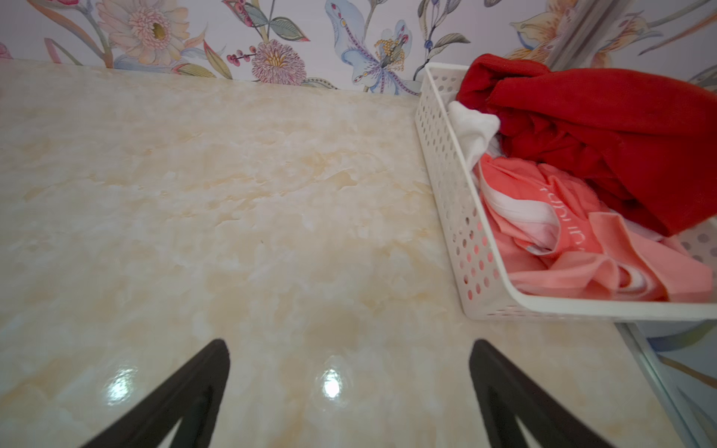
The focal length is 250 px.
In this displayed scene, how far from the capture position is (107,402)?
0.620ft

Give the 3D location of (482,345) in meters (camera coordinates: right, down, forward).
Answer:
(0.047, 0.043, 0.089)

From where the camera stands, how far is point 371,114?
0.439 metres

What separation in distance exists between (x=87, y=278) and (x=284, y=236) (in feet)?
0.604

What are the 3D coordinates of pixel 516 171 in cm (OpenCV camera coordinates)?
(20.8, -5.4, 31.7)

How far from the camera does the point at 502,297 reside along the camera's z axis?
19.7cm

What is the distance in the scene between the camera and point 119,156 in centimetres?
32.6

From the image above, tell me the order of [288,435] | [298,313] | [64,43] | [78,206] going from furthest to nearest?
[64,43]
[78,206]
[298,313]
[288,435]

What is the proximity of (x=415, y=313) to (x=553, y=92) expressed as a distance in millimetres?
285

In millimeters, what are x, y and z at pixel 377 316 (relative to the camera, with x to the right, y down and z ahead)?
(26, 90, 245)

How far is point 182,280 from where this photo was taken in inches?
9.65

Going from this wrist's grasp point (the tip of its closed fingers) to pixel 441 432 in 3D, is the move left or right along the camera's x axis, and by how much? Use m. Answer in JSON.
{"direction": "right", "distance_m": 0.071}

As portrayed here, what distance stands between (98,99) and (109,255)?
284 mm

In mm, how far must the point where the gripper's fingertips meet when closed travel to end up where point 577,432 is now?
64

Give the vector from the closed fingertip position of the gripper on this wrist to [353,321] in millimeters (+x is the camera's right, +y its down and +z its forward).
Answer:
(1, 42, 145)

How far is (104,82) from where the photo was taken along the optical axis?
0.411 meters

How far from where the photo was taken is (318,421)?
0.196 m

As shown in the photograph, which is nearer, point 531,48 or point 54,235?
point 54,235

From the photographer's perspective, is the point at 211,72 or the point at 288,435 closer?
the point at 288,435

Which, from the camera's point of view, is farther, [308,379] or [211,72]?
[211,72]

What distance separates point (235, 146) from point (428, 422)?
372 mm

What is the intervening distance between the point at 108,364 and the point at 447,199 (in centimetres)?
35.2

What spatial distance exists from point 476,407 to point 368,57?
1.521 feet

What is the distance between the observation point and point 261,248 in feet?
0.895

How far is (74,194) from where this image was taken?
288mm

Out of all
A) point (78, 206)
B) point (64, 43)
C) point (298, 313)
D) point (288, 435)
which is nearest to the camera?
point (288, 435)

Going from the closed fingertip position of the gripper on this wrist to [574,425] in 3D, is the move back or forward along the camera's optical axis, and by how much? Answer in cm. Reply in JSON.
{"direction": "back", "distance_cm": 3.6}
